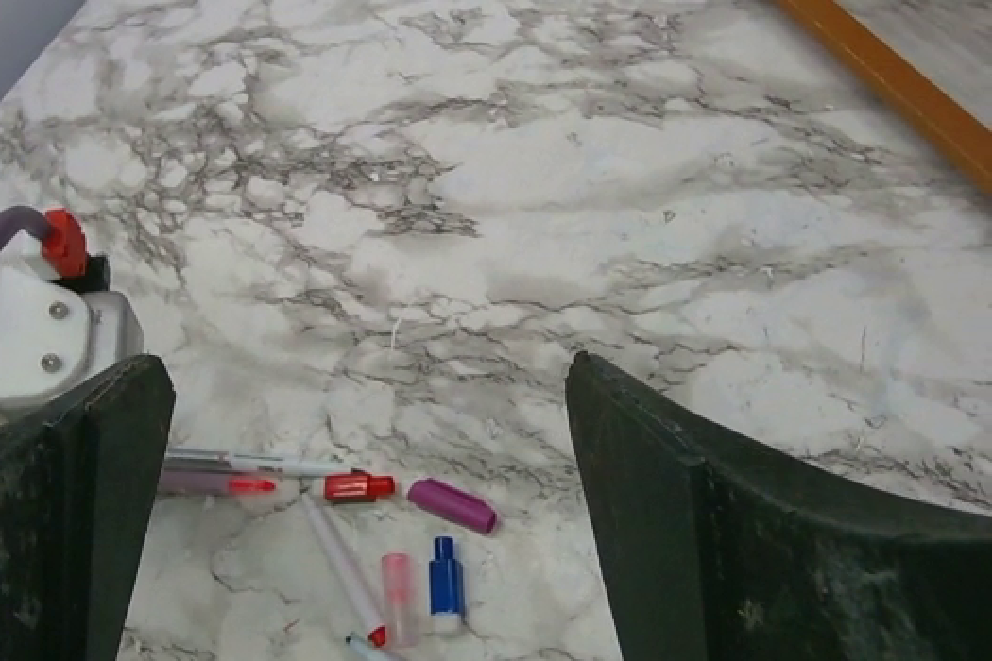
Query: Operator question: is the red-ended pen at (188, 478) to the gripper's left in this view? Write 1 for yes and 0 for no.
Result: 1
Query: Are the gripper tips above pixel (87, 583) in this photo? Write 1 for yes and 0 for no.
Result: 1
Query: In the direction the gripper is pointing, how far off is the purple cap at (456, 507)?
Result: 0.059 m
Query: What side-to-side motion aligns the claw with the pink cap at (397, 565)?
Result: Right by 0.008 m
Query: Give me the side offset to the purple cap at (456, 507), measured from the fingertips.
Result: Right by 0.035 m
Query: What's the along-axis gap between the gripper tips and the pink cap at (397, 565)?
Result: 0.036 m
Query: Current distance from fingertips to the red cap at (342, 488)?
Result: 0.230 m
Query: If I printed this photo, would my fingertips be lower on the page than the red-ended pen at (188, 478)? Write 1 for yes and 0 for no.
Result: 0
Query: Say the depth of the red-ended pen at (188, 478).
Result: 0.402 m
